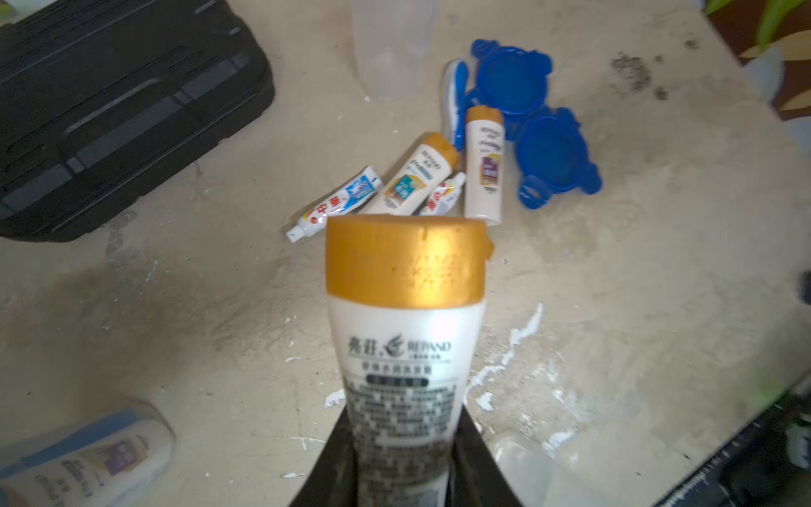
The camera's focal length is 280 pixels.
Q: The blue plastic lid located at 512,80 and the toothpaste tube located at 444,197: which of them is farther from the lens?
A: The blue plastic lid.
